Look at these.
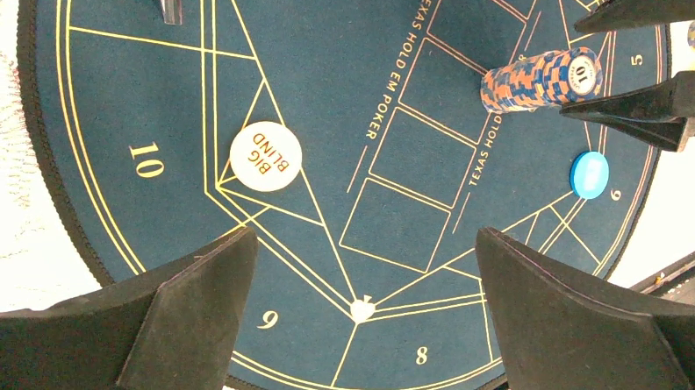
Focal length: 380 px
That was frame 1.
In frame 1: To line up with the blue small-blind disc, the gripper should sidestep right.
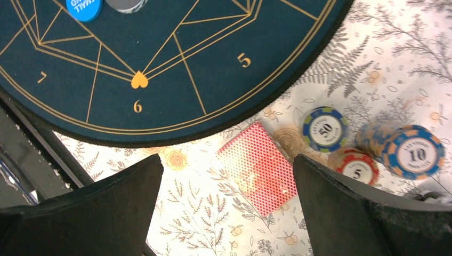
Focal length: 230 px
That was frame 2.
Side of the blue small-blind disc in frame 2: left.
